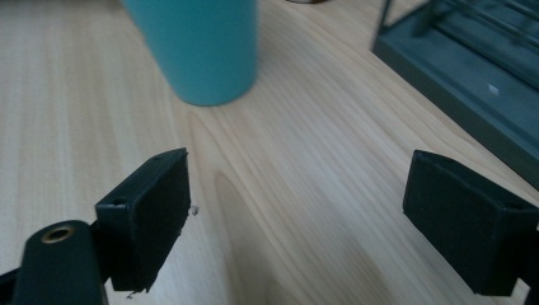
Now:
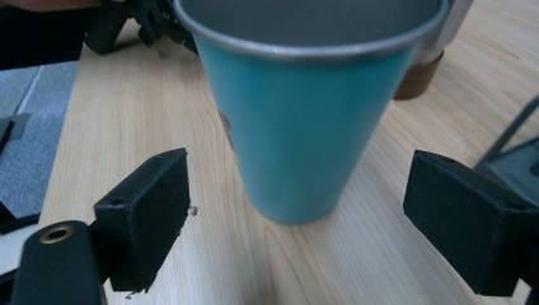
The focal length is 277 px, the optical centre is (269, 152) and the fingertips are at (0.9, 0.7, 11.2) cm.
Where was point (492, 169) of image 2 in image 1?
[385, 41]
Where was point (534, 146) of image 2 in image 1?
[415, 16]
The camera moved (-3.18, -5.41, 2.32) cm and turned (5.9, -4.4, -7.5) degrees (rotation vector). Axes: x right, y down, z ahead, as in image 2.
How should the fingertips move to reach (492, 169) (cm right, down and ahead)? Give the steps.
Same point in image 1: (385, 41)
Lens distortion: small
Corrected for the turn = (385, 41) rotated by (-5.9, 4.4, 7.5) degrees = (418, 87)
Shift in y = 87 - 169 = -82 px
Pixels from centre = 87 - 152 = -65 px
Depth = (focal length * move down - pixels from centre * move ahead) / shift = (277 * (-5.41) - (-65) * 2.32) / (-82) = (-1498.57 - (-150.8)) / (-82) = -1347.77 / (-82) = 16.4 cm
Right of the camera ~ 13.4 cm
Down from the camera ~ 1.1 cm
Offset = (right, down, depth) - fingertips = (13.4, 1.1, 16.4) - (0.9, 0.7, 11.2) = (12.5, 0.4, 5.2) cm
Between the fingers? no
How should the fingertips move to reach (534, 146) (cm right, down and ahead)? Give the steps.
Same point in image 1: (415, 16)
Lens distortion: small
Corrected for the turn = (415, 16) rotated by (-5.9, 4.4, 7.5) degrees = (452, 66)
Shift in x = 452 - 534 = -82 px
Pixels from centre = 452 - 269 = 183 px
Depth = (focal length * move right - pixels from centre * move ahead) / shift = (277 * (-3.18) - 183 * 2.32) / (-82) = (-880.86 - 424.56) / (-82) = -1305.42 / (-82) = 15.9 cm
Right of the camera ~ 15.4 cm
Down from the camera ~ -0.3 cm
Offset = (right, down, depth) - fingertips = (15.4, -0.3, 15.9) - (0.9, 0.7, 11.2) = (14.5, -1.0, 4.7) cm
Between the fingers? no
